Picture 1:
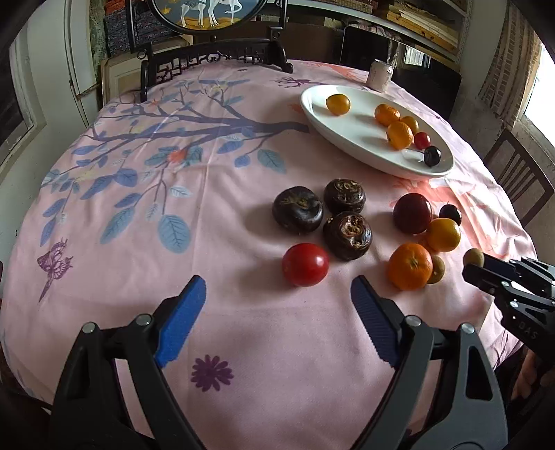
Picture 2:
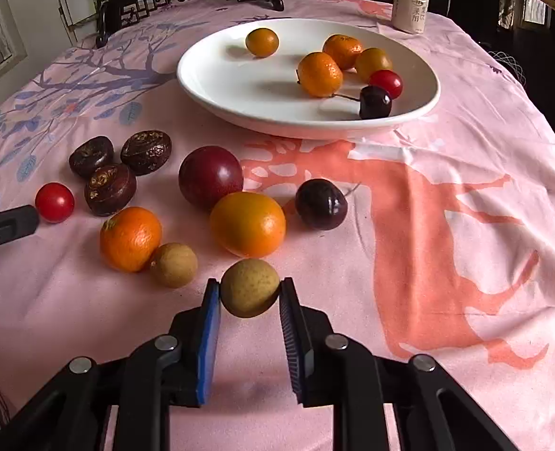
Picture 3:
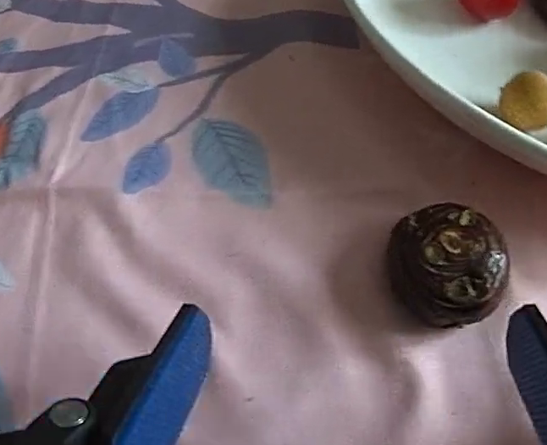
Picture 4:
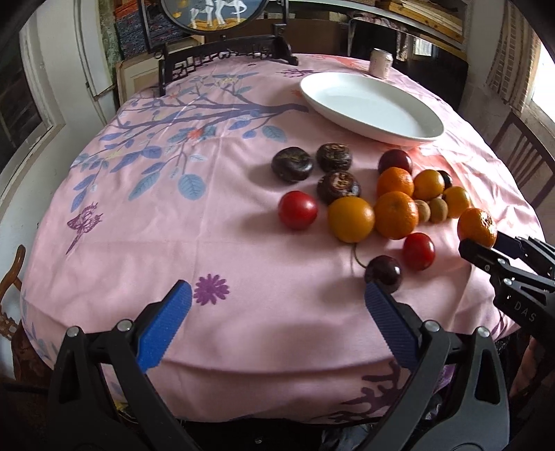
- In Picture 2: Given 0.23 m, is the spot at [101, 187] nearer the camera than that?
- yes
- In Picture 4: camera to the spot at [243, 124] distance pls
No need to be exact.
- ~0.28 m
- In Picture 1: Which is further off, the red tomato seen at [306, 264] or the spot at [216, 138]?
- the spot at [216, 138]
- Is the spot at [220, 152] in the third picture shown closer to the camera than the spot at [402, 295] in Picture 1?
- no
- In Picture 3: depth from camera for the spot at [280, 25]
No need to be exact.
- ~0.23 m
